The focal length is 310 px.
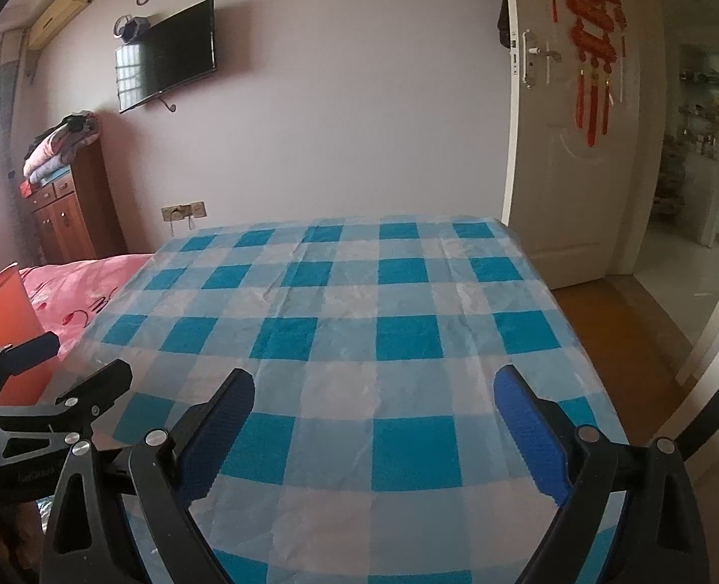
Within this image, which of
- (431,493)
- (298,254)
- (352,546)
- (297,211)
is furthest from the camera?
(297,211)

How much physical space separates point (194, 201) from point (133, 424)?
5.465 ft

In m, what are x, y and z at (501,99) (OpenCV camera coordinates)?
(0.624, -0.864, 1.092)

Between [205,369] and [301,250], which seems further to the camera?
[301,250]

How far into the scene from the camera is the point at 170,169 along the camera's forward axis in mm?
1444

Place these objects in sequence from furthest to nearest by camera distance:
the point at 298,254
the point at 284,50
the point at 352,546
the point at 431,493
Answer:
the point at 284,50
the point at 298,254
the point at 431,493
the point at 352,546

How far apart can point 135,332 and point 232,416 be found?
0.307 m

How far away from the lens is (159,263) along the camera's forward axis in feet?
1.440

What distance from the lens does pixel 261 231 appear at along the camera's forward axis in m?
0.496

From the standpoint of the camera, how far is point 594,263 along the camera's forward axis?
48.30 inches

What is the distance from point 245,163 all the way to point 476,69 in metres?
1.190

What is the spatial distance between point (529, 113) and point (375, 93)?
0.681 metres

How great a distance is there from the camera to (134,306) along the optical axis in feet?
1.128

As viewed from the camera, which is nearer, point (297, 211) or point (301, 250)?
point (301, 250)

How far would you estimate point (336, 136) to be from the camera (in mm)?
1303

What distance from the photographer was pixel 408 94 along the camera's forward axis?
45.47 inches

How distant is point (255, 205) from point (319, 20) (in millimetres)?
992

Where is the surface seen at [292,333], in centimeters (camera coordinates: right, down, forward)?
(-6.4, 3.9, 28.9)

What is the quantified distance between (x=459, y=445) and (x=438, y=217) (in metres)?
0.387

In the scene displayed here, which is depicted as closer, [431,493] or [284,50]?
[431,493]

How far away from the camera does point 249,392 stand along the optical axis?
11.0 centimetres

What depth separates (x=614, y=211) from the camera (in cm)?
106.6

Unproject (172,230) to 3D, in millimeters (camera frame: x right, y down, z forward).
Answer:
(-1182, -375, 1674)
